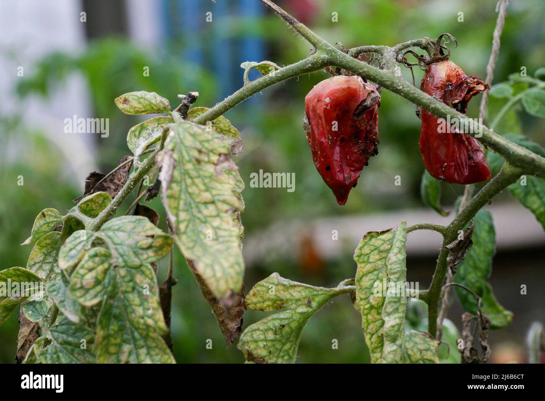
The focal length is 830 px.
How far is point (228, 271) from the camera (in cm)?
32.5
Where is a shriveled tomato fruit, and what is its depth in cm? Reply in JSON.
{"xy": [343, 130], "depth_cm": 42.1}
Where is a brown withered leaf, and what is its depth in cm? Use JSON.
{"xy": [224, 308], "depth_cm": 39.7}
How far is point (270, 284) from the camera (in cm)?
41.8
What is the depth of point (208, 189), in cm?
34.6
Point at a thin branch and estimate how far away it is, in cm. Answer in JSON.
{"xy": [459, 225], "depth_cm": 39.4}
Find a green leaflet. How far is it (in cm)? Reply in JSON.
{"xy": [203, 203], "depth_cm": 34.3}
